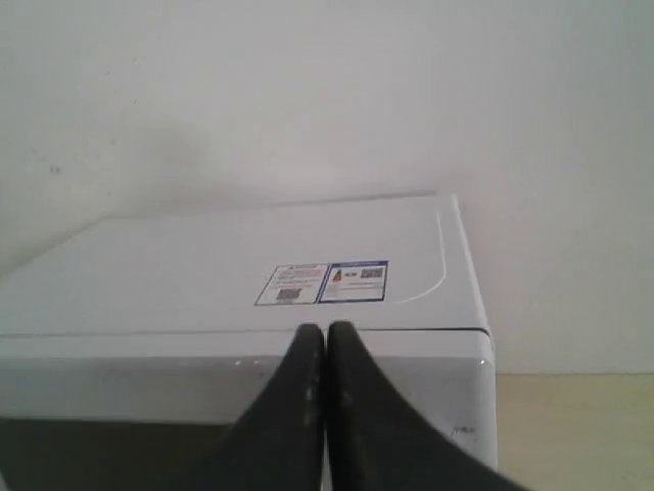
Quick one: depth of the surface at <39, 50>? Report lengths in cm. 59.7 cm.
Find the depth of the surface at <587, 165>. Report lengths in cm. 54.6 cm.
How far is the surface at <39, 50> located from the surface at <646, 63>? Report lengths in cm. 66.1 cm.
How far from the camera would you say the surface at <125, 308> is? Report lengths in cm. 40.4 cm.
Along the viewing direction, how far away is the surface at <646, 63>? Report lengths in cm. 50.2 cm.
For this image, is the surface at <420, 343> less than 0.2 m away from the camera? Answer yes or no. No.
